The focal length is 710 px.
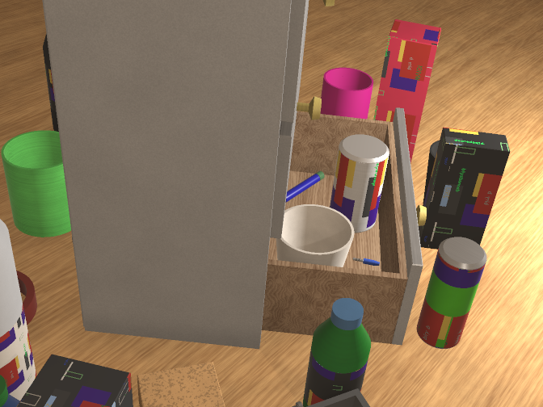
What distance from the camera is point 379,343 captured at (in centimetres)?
83.0

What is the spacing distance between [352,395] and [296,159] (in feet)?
1.508

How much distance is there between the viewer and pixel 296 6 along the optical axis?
1.916 ft

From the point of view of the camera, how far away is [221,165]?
2.181ft

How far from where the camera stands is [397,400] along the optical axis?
765 mm

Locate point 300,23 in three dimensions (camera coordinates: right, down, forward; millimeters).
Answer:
(25, -150, 593)

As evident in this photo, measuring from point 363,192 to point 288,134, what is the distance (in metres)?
0.285

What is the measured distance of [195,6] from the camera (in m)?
0.575

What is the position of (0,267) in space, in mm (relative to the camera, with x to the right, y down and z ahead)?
(-213, 51, 572)

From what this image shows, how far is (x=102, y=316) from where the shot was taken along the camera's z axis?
80.1cm

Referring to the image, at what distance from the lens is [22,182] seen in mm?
890

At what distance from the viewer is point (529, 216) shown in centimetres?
105.3

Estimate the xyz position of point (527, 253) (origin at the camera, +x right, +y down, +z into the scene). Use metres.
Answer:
(0.358, 0.071, 0.981)

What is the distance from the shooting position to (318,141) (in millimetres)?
1042

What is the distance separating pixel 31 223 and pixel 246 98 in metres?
0.433

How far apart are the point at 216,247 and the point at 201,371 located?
127 mm

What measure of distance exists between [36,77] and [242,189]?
74.3 cm

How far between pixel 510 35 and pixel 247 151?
1156 mm
